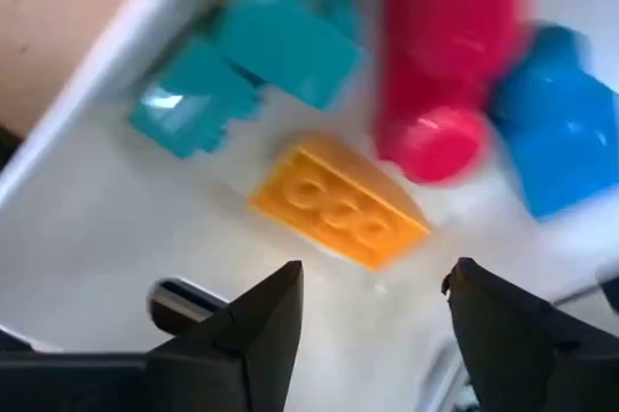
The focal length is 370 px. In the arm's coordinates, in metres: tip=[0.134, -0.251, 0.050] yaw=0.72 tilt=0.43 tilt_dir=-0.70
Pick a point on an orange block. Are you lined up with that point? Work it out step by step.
Orange block: at (338, 212)
Spot straight below the gripper: (364, 201)
Error right in the picture ≈ -0.009 m
Error up in the picture ≈ -0.006 m
Picture right, in the arm's axes = (cos(yaw), sin(yaw)) = (cos(0.72), sin(0.72)) = (0.752, 0.659)
Picture up, in the arm's axes = (-sin(yaw), cos(yaw)) = (-0.659, 0.752)
Move = error right × picture right + error up × picture up = -0.009 × (0.752, 0.659) + (-0.006) × (-0.659, 0.752) = (-0.003, -0.010) m
Goal = tip + move = (0.134, -0.251) + (-0.003, -0.010) = (0.131, -0.261) m
Length of the move = √((-0.003)² + (-0.010)²) = 0.010 m
Lined up (within 0.02 m)? 0.010 < 0.02, so yes
